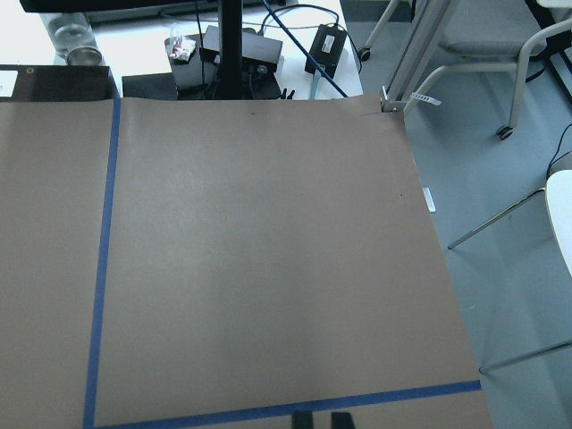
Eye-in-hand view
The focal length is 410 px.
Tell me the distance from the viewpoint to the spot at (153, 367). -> I'd estimate 417 millimetres.
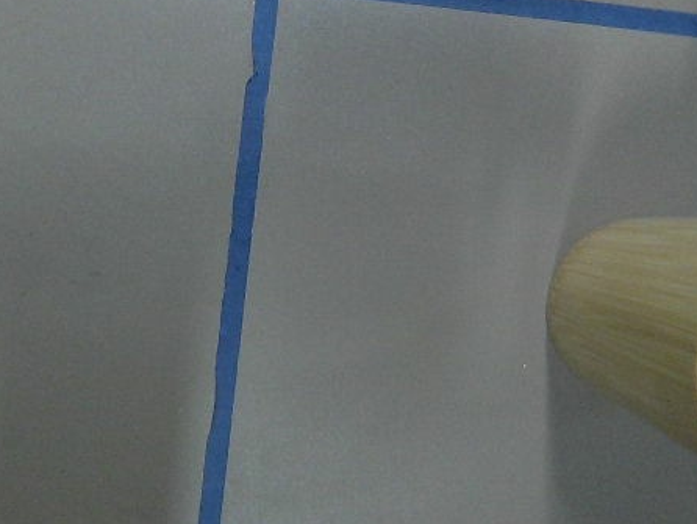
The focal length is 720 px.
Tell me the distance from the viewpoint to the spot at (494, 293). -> I'd estimate 331 millimetres.
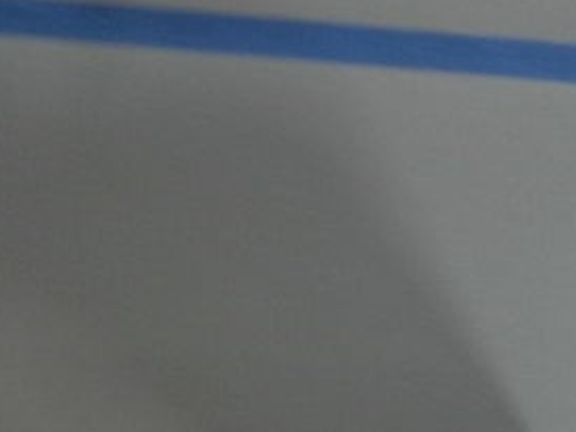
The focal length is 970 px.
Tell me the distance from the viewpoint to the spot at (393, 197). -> I'd estimate 245 millimetres.
